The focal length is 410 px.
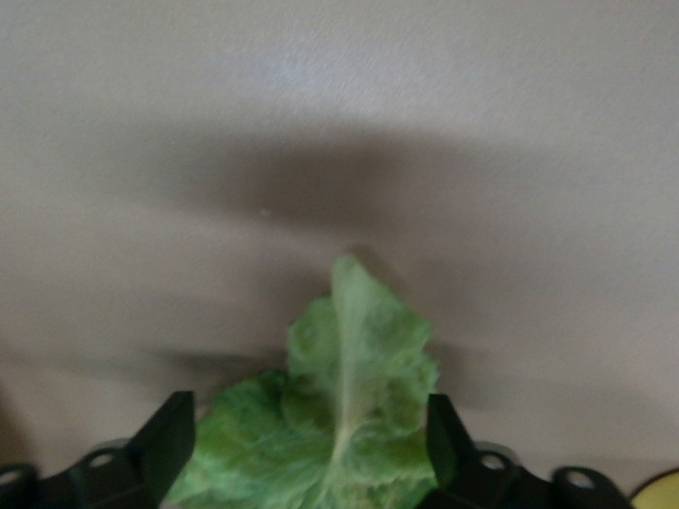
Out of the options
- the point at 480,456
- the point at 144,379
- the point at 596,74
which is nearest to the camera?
the point at 480,456

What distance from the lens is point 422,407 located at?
0.516 feet

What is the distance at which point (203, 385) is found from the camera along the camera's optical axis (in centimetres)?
17.7

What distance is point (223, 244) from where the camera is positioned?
0.159m

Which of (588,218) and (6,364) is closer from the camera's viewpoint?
(588,218)

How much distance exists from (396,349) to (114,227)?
0.117 m

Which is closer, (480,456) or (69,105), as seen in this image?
(480,456)

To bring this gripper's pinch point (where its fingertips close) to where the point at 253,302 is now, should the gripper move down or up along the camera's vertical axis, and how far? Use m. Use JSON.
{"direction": "up", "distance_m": 0.041}

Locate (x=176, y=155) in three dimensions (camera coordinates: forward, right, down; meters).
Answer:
(0.150, -0.061, -0.037)

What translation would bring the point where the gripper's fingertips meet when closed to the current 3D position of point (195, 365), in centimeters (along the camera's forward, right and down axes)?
(1.0, -5.1, -1.3)

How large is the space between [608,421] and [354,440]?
0.363ft

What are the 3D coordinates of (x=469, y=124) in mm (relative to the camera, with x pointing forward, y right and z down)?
(143, 45, -46)

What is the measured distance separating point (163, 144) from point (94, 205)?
0.037 meters

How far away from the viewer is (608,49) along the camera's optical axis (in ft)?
0.442

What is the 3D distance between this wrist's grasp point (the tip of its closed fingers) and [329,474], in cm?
3.0

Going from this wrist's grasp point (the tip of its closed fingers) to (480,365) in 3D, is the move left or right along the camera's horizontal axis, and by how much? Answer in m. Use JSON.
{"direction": "right", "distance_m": 0.068}

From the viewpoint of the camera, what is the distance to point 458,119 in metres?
0.143

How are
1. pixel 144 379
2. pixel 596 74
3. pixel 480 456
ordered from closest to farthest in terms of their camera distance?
1. pixel 480 456
2. pixel 596 74
3. pixel 144 379

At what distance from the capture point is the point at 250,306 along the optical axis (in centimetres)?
16.6

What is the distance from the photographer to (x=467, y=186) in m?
0.149

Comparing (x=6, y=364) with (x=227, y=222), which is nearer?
(x=227, y=222)

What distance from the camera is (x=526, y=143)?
0.473 ft

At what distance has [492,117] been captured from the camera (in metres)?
0.142

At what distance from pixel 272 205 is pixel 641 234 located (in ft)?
0.453

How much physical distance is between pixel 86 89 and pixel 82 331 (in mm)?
97

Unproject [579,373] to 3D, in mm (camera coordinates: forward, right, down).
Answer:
(169, 99, 49)
